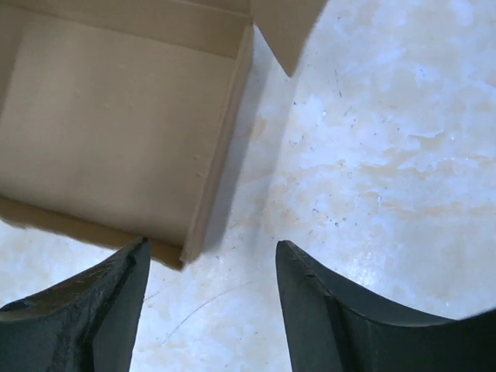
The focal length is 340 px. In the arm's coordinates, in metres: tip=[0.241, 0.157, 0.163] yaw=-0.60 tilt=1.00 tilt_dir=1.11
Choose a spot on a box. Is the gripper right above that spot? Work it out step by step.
Box: pixel (89, 104)
Where the gripper would land: (247, 247)
Error right in the image ≈ -0.155 m
Error up in the image ≈ 0.138 m
Image right, in the arm's axes = (cos(yaw), sin(yaw)) = (cos(-0.60), sin(-0.60)) = (0.825, -0.565)
Image up, in the arm's axes = (-sin(yaw), cos(yaw)) = (0.565, 0.825)
Move = error right × image right + error up × image up = -0.155 × (0.825, -0.565) + 0.138 × (0.565, 0.825) = (-0.050, 0.201) m
Target = tip + move = (0.241, 0.157) + (-0.050, 0.201) = (0.191, 0.358) m
Length of the move = √((-0.050)² + 0.201²) = 0.207 m
Lined up (within 0.02 m)? 0.207 ≥ 0.02, so no
